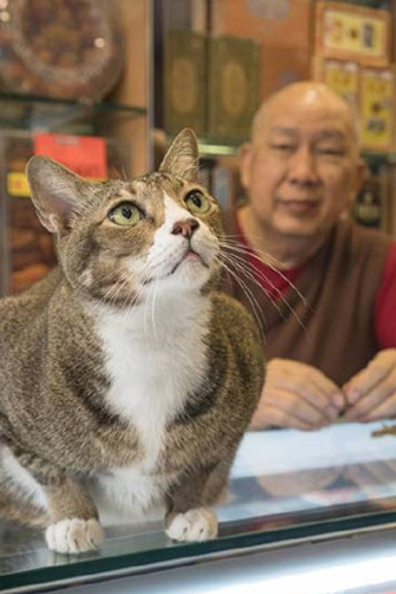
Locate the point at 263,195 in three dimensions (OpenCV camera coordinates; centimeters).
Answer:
(13, -20, 184)

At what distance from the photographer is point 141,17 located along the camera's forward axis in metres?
2.17

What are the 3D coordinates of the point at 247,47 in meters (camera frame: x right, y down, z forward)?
(0.12, -0.63, 2.37)

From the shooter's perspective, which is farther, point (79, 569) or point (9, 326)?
point (9, 326)

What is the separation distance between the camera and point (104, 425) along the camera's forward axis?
0.64 metres

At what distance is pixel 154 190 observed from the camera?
0.62 metres

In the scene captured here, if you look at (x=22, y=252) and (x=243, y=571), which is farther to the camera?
(x=22, y=252)

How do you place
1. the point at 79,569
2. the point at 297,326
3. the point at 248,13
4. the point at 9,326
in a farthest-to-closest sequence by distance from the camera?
1. the point at 248,13
2. the point at 297,326
3. the point at 9,326
4. the point at 79,569

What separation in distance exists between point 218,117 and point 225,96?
55 millimetres

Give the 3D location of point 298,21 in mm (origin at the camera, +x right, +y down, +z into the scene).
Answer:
(266, -731, 2477)

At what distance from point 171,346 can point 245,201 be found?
155 centimetres

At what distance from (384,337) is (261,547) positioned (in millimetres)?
1185

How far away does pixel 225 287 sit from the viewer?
76cm

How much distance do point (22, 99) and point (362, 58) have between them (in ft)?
3.24

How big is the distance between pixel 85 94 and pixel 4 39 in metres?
0.22

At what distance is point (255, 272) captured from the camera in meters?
0.71

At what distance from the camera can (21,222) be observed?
6.65 ft

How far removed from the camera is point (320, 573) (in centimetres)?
71

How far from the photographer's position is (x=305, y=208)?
5.89ft

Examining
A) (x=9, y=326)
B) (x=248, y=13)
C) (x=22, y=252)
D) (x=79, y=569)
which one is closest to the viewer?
(x=79, y=569)

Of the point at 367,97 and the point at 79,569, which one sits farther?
the point at 367,97

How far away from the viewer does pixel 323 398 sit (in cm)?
113

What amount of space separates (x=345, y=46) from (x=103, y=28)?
74cm
